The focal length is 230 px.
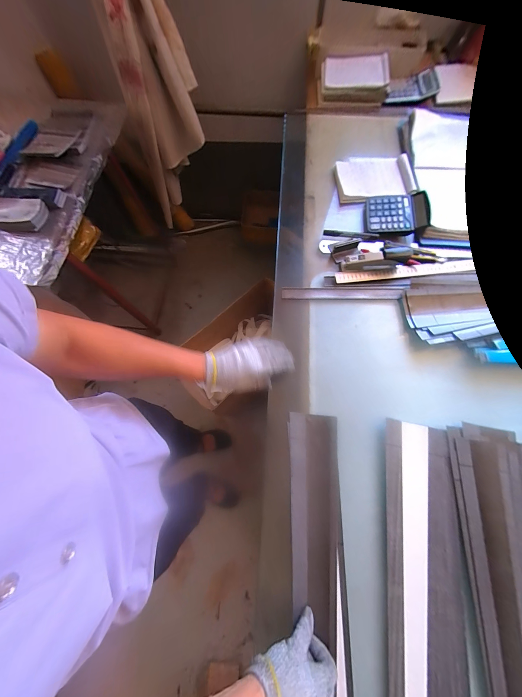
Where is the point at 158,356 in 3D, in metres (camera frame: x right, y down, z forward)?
(-0.176, 0.013, 0.393)

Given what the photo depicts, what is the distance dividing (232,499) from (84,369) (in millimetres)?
970

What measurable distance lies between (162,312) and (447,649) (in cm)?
160.5

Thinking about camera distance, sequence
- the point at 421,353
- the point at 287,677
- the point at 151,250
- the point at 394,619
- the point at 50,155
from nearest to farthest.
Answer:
the point at 287,677, the point at 394,619, the point at 421,353, the point at 50,155, the point at 151,250

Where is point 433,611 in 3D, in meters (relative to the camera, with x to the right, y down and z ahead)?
(0.281, 0.428, 0.375)

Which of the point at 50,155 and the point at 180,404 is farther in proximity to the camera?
the point at 180,404

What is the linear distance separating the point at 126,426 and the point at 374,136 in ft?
3.895

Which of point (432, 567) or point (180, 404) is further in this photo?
point (180, 404)

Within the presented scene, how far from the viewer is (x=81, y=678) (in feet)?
2.720

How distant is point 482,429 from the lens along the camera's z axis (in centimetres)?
46.3

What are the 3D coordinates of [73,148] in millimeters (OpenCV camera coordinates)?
(-641, -684, 788)

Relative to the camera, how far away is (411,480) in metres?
0.423

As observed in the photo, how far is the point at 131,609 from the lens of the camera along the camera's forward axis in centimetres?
31.6

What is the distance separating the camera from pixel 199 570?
107.7cm

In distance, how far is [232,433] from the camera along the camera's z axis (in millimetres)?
1169

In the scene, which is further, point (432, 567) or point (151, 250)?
point (151, 250)

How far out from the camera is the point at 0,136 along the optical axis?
2.800 ft

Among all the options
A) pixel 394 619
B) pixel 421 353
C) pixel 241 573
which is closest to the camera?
pixel 394 619

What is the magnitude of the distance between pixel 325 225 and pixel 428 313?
0.360 meters

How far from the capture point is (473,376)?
525mm

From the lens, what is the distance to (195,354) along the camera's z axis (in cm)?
41.8

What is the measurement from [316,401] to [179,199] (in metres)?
1.379

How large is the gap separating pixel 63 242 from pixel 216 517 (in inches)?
52.60
